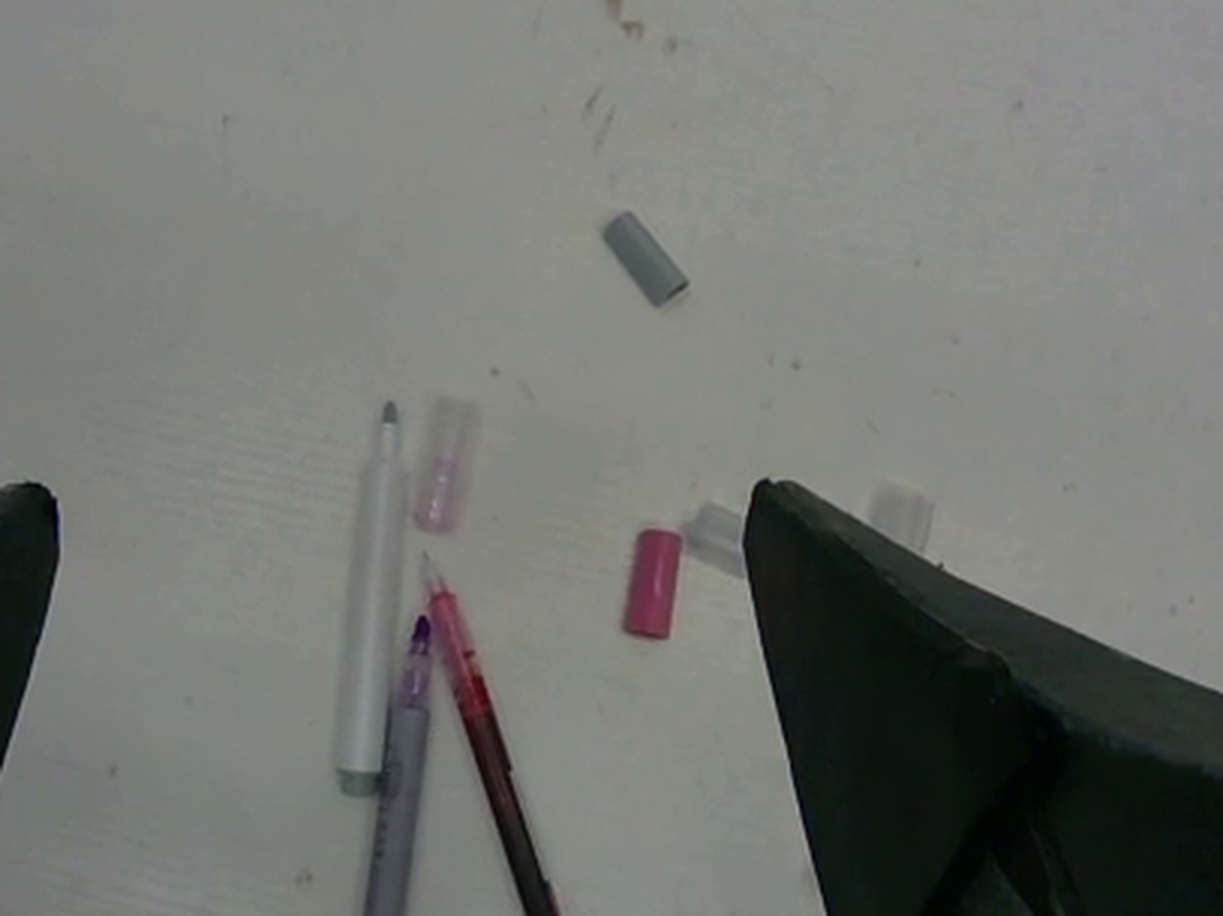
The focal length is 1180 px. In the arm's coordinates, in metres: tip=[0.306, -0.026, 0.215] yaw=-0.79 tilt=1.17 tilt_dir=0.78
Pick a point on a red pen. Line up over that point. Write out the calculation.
Red pen: pixel (452, 635)
Spot straight below the gripper: (446, 621)
Error right in the image ≈ 0.002 m
Error up in the image ≈ -0.004 m
Image right, in the arm's axes = (cos(yaw), sin(yaw)) = (cos(-0.79), sin(-0.79)) = (0.704, -0.710)
Image up, in the arm's axes = (-sin(yaw), cos(yaw)) = (0.710, 0.704)
Move = error right * image right + error up * image up = 0.002 * (0.704, -0.710) + (-0.004) * (0.710, 0.704) = (-0.001, -0.004) m
Goal = tip + move = (0.306, -0.026) + (-0.001, -0.004) = (0.305, -0.030) m
Distance to move = sqrt((-0.001)^2 + (-0.004)^2) = 0.004 m
Lined up to begin with (within 0.02 m)? 0.004 < 0.02, so yes
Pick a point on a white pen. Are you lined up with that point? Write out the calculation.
White pen: pixel (380, 527)
Spot straight below the gripper: (446, 621)
Error right in the image ≈ -0.020 m
Error up in the image ≈ 0.027 m
Image right, in the arm's axes = (cos(yaw), sin(yaw)) = (cos(-0.79), sin(-0.79)) = (0.704, -0.710)
Image up, in the arm's axes = (-sin(yaw), cos(yaw)) = (0.710, 0.704)
Move = error right * image right + error up * image up = -0.020 * (0.704, -0.710) + 0.027 * (0.710, 0.704) = (0.005, 0.033) m
Goal = tip + move = (0.306, -0.026) + (0.005, 0.033) = (0.311, 0.007) m
Distance to move = sqrt(0.005^2 + 0.033^2) = 0.033 m
Lined up (within 0.02 m)? 0.033 >= 0.02, so no
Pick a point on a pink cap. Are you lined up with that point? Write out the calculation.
Pink cap: pixel (659, 545)
Spot straight below the gripper: (446, 621)
Error right in the image ≈ 0.062 m
Error up in the image ≈ 0.021 m
Image right, in the arm's axes = (cos(yaw), sin(yaw)) = (cos(-0.79), sin(-0.79)) = (0.704, -0.710)
Image up, in the arm's axes = (-sin(yaw), cos(yaw)) = (0.710, 0.704)
Move = error right * image right + error up * image up = 0.062 * (0.704, -0.710) + 0.021 * (0.710, 0.704) = (0.059, -0.029) m
Goal = tip + move = (0.306, -0.026) + (0.059, -0.029) = (0.365, -0.055) m
Distance to move = sqrt(0.059^2 + (-0.029)^2) = 0.066 m
Lined up (within 0.02 m)? 0.066 >= 0.02, so no
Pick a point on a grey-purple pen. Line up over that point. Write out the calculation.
Grey-purple pen: pixel (398, 800)
Spot straight below the gripper: (446, 621)
Error right in the image ≈ -0.012 m
Error up in the image ≈ -0.047 m
Image right, in the arm's axes = (cos(yaw), sin(yaw)) = (cos(-0.79), sin(-0.79)) = (0.704, -0.710)
Image up, in the arm's axes = (-sin(yaw), cos(yaw)) = (0.710, 0.704)
Move = error right * image right + error up * image up = -0.012 * (0.704, -0.710) + (-0.047) * (0.710, 0.704) = (-0.042, -0.025) m
Goal = tip + move = (0.306, -0.026) + (-0.042, -0.025) = (0.264, -0.051) m
Distance to move = sqrt((-0.042)^2 + (-0.025)^2) = 0.049 m
Lined up to begin with (within 0.02 m)? 0.049 >= 0.02, so no
